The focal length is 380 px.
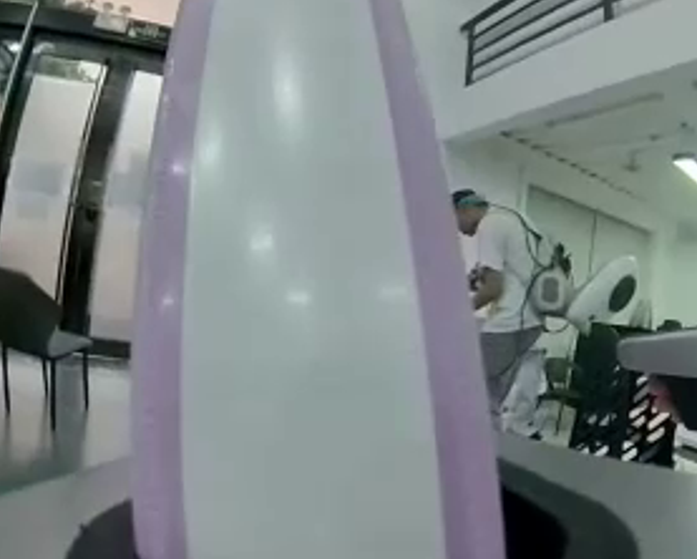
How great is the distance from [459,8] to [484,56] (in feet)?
2.437

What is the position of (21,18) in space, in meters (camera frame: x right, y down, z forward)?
(-2.640, -2.020, 2.025)

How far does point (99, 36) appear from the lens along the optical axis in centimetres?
233.6

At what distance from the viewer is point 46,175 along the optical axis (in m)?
2.389

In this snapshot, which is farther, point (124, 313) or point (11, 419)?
point (124, 313)

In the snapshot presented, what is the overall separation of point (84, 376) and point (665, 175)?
575.0cm

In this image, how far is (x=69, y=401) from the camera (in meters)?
1.972

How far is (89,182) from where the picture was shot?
2536mm

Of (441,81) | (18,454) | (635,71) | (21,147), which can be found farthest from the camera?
(441,81)

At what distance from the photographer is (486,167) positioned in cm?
368.2

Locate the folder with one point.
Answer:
(305, 303)

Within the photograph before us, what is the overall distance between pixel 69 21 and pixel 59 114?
788mm

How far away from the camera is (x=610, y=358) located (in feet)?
12.065

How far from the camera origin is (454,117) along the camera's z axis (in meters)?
3.299

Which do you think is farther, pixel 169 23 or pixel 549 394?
pixel 549 394

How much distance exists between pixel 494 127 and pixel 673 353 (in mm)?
3168

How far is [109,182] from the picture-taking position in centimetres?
260.4

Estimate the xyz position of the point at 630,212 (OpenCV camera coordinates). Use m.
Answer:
(4.221, -0.914, 4.864)
